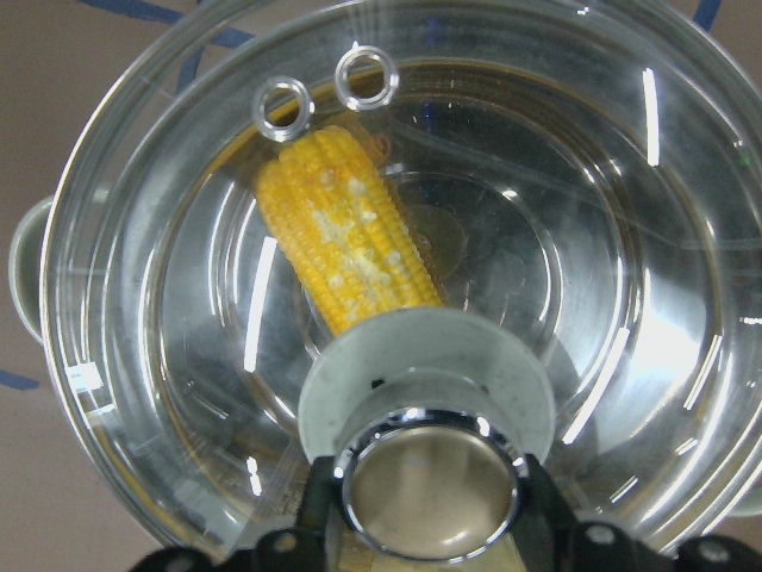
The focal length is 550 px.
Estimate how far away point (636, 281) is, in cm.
24.7
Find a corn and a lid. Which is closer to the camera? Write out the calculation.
Corn: pixel (329, 211), depth ≈ 21.0 cm
Lid: pixel (562, 149), depth ≈ 23.3 cm
Comparison: 21.0 < 23.3
Closer: corn
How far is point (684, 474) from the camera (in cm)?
20.7
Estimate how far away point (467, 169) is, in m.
0.26
